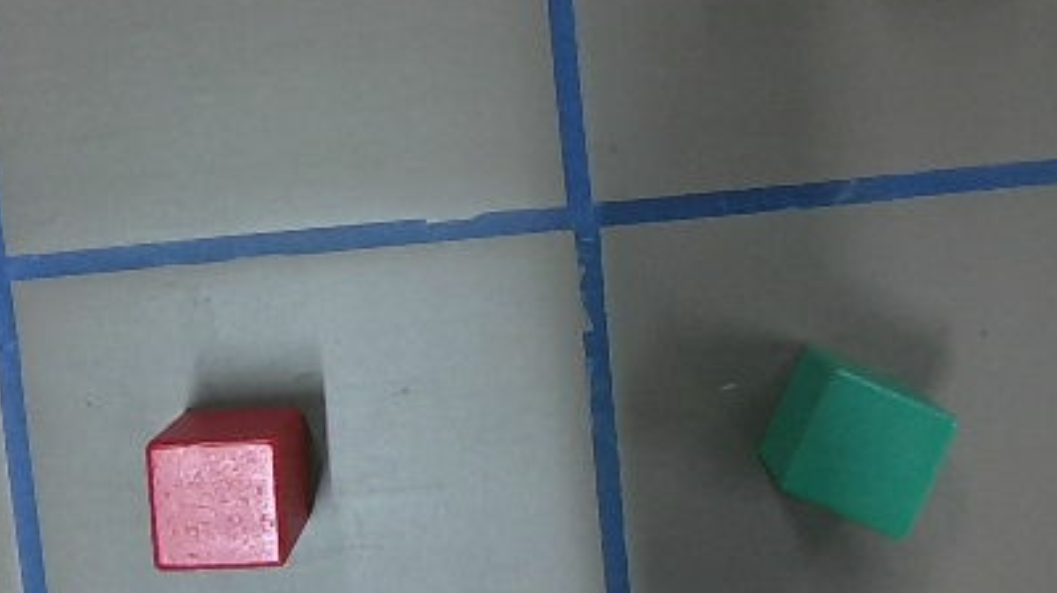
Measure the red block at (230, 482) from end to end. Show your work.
True size ≈ 6.1 cm
Endpoints: (230, 409), (230, 565)
Size in the image = 565 - 409 = 156 px
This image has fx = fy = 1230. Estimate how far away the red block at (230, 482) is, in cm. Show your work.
Distance = focal length * true size / size in the image = 1230 * 6.1 / 156 = 48.1 cm
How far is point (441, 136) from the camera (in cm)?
48.8
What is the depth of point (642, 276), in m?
0.490
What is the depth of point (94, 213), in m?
0.495
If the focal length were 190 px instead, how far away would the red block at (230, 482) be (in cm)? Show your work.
Distance = focal length * true size / size in the image = 190 * 6.1 / 156 = 7.4 cm
